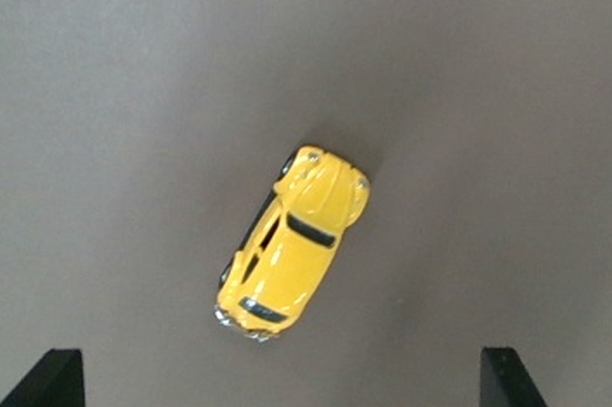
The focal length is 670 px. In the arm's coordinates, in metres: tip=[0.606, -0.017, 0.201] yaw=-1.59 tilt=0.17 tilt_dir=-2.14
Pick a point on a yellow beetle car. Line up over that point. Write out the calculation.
Yellow beetle car: pixel (318, 194)
Spot straight below the gripper: (253, 156)
Offset right in the picture ≈ 0.032 m
Offset up in the picture ≈ -0.017 m
Picture right, in the arm's axes = (cos(yaw), sin(yaw)) = (cos(-1.59), sin(-1.59)) = (-0.019, -1.000)
Picture up, in the arm's axes = (-sin(yaw), cos(yaw)) = (1.000, -0.019)
Move = offset right × picture right + offset up × picture up = 0.032 × (-0.019, -1.000) + (-0.017) × (1.000, -0.019) = (-0.018, -0.032) m
New position = tip + move = (0.606, -0.017) + (-0.018, -0.032) = (0.588, -0.049) m
Distance to move = √((-0.018)² + (-0.032)²) = 0.037 m
Lined up before moving (within 0.02 m)? 0.037 ≥ 0.02, so no
